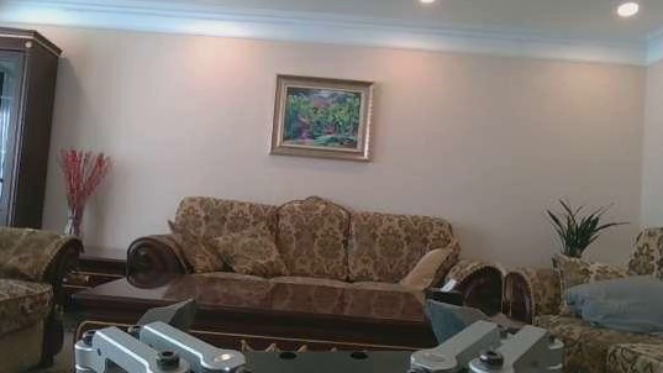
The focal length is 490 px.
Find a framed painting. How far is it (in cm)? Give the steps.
Location: (321, 117)
Endpoints: (274, 114), (370, 121)
Size in pixels = √((370 − 274)² + (121 − 114)²) = 96 px
Actual size ≈ 77.7 cm
Distance = focal length × actual size ÷ size in pixels = 490 × 77.7 ÷ 96 = 396.6 cm
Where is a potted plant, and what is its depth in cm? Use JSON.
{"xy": [577, 234], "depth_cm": 353.8}
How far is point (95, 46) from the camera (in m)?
3.987
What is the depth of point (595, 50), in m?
3.926
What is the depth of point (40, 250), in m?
2.392
